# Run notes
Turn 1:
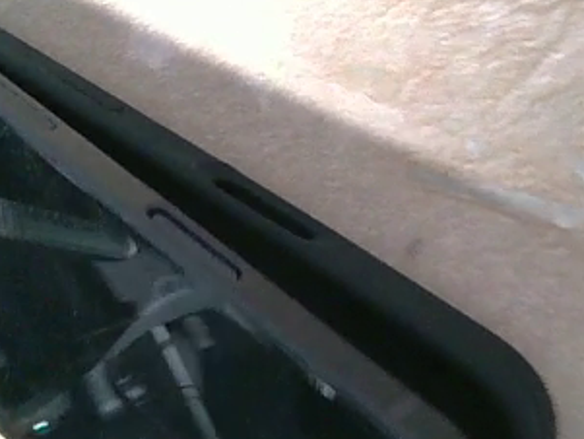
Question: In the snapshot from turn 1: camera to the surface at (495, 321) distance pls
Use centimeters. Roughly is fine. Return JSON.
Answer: {"result_cm": 11}

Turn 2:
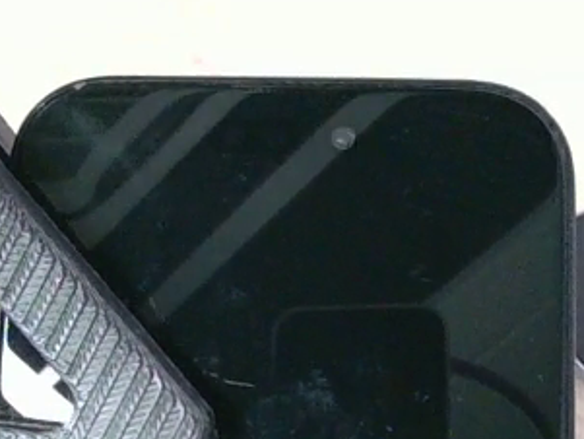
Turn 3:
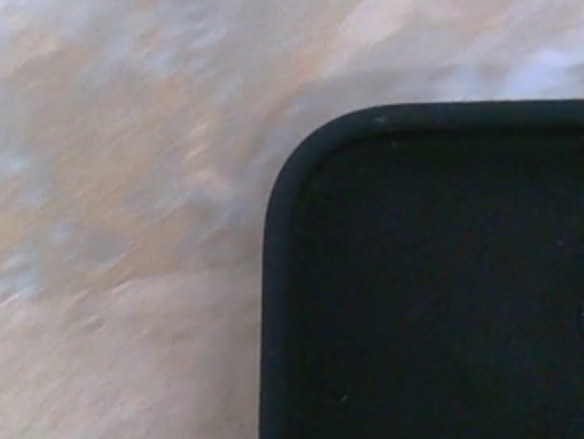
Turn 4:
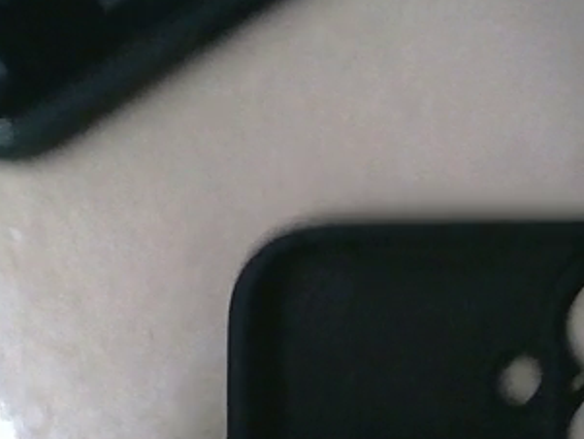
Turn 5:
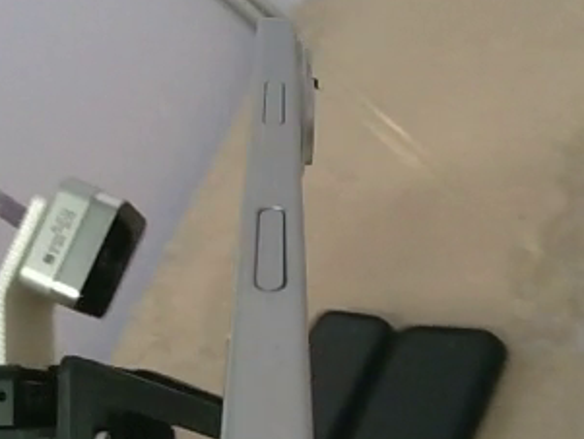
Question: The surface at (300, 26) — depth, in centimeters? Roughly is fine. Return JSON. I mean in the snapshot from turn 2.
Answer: {"result_cm": 42}

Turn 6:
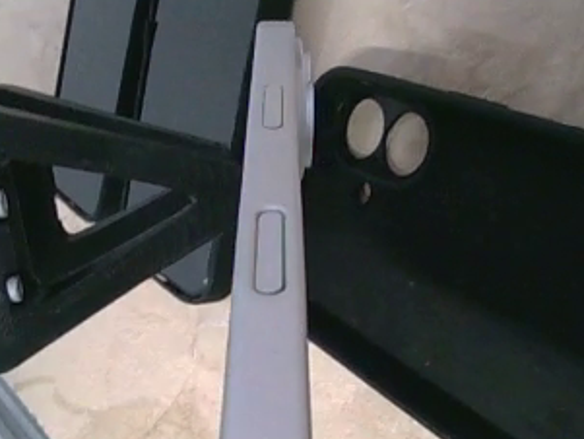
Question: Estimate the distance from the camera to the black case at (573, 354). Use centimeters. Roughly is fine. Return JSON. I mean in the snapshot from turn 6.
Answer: {"result_cm": 16}

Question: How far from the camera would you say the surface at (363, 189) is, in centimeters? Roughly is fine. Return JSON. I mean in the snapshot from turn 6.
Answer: {"result_cm": 22}

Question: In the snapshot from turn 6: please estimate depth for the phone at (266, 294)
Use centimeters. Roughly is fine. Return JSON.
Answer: {"result_cm": 10}

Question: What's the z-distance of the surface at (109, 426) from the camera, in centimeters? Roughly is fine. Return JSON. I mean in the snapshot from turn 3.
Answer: {"result_cm": 10}

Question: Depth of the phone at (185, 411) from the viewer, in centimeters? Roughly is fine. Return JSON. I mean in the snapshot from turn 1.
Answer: {"result_cm": 11}

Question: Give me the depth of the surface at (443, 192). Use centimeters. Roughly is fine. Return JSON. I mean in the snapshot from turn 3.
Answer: {"result_cm": 10}

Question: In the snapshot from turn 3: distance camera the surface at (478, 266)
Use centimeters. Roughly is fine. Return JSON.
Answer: {"result_cm": 10}

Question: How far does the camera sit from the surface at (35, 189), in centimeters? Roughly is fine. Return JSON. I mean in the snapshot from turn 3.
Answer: {"result_cm": 10}

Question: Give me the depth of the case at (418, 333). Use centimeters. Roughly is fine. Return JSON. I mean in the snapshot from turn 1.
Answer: {"result_cm": 10}

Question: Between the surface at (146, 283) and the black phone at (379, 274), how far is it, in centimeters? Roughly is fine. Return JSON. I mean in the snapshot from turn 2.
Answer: {"result_cm": 3}

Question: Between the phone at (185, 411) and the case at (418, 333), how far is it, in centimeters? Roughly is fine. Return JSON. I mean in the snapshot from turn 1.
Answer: {"result_cm": 3}

